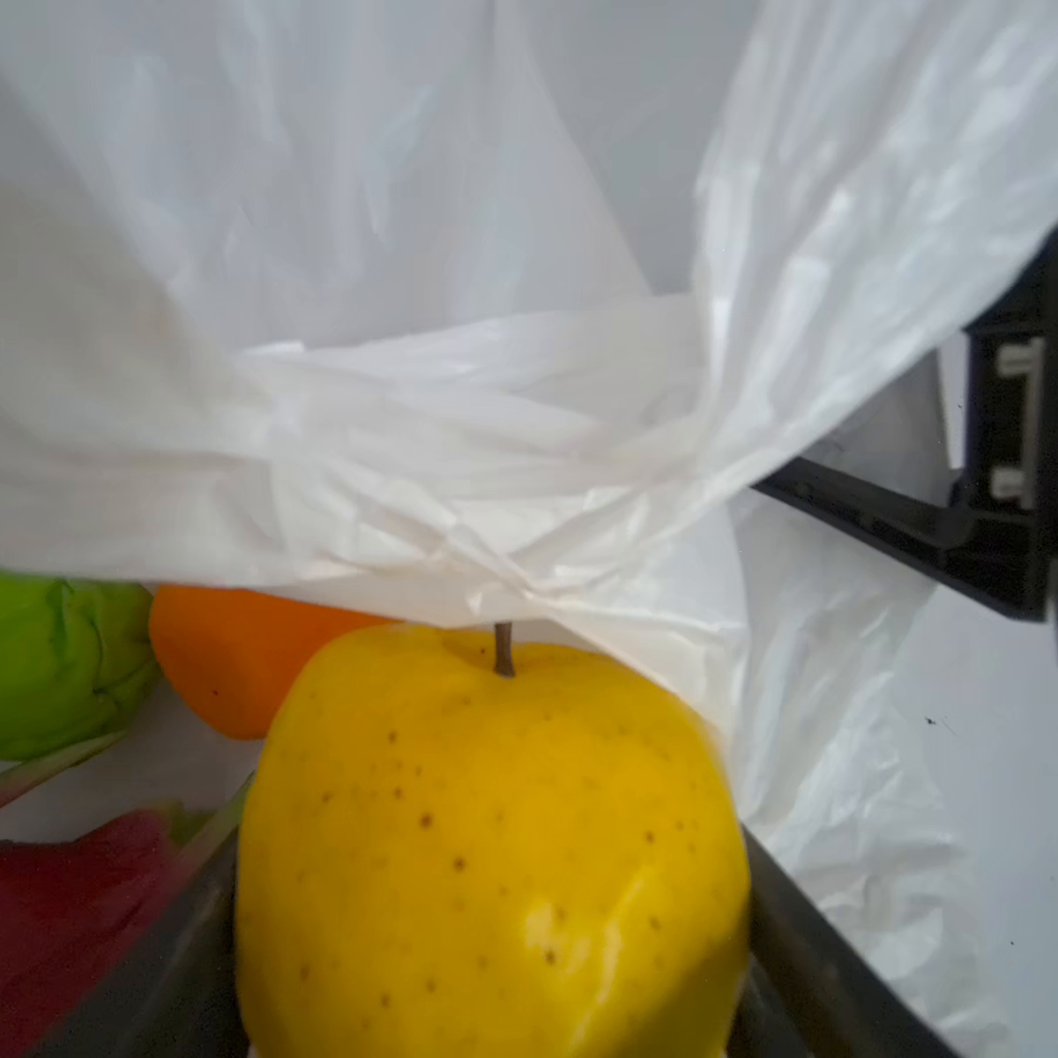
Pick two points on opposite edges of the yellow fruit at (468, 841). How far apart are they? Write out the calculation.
Actual span ≈ 6.2 cm
Edge pixels: (240, 841), (741, 841)
Span in pixels = 741 − 240 = 501 px
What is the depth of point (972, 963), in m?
0.239
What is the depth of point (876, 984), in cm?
6.2
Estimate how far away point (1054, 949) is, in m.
0.251
